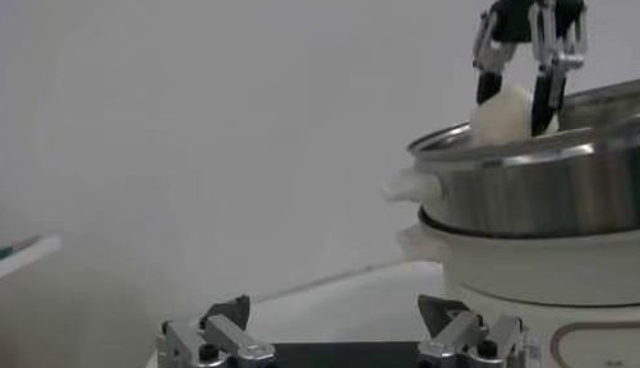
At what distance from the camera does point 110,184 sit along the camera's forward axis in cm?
69.4

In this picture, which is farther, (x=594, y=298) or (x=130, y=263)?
(x=130, y=263)

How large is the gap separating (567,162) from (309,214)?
0.476 metres

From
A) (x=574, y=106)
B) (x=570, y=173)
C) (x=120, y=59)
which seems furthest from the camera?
(x=120, y=59)

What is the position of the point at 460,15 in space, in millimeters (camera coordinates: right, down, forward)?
(222, -265, 677)

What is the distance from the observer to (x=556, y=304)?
31.0 centimetres

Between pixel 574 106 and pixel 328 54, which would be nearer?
pixel 574 106

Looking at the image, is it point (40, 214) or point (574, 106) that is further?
point (40, 214)

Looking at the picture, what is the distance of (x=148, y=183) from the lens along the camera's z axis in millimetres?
697

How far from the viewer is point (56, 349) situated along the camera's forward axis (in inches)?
28.61

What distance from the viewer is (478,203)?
0.330m

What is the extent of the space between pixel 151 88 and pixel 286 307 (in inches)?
16.28

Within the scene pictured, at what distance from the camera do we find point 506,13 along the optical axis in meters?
0.393

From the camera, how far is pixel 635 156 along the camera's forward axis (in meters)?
0.263

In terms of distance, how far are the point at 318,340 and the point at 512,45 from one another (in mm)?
403

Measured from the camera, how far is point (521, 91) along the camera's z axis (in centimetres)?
38.8

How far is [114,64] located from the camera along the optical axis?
671 mm

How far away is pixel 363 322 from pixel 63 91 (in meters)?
0.591

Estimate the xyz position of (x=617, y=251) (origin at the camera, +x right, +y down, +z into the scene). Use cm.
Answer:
(19.9, 4.5, 27.9)

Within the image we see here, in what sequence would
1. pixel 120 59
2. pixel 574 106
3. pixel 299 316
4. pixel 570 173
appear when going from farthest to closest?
pixel 120 59
pixel 299 316
pixel 574 106
pixel 570 173

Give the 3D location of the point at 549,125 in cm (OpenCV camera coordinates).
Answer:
(19.6, -4.9, 36.2)

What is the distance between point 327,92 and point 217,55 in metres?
0.185

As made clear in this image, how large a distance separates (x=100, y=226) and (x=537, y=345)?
0.666 metres
